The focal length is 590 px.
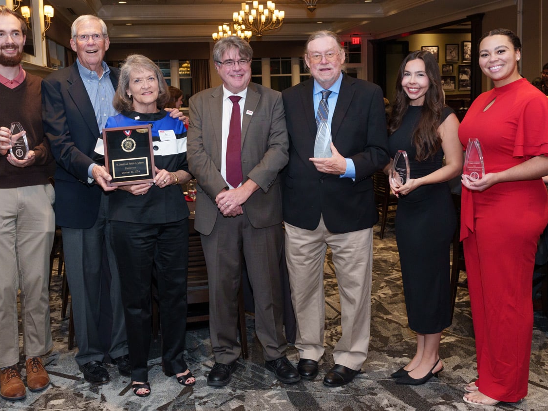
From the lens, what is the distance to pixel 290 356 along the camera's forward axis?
366cm

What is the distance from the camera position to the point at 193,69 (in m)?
17.7

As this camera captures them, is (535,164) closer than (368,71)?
Yes

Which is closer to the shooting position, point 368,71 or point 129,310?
point 129,310

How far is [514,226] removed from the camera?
2835 mm

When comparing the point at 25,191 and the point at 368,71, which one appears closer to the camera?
the point at 25,191

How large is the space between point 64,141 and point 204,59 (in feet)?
49.3

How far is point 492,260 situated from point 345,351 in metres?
0.95

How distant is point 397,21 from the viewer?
1488cm

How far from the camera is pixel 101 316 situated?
346 cm

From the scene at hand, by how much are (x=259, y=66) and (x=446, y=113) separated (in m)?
15.9

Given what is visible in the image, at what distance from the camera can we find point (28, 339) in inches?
128

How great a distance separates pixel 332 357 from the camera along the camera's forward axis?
3623mm

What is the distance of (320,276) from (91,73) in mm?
1703

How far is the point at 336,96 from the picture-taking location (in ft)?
10.3

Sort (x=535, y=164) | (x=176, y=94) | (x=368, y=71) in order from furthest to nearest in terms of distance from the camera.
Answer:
(x=368, y=71) > (x=176, y=94) > (x=535, y=164)

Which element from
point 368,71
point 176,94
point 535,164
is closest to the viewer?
point 535,164

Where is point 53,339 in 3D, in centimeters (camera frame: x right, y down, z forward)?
(-154, 93, 405)

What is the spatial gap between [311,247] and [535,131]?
1.26m

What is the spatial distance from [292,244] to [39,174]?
144 cm

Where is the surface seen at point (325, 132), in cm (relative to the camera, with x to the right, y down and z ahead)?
(27, -38, 306)

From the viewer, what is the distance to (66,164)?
305cm

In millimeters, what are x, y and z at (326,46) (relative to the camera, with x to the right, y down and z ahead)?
(267, -812, 3003)
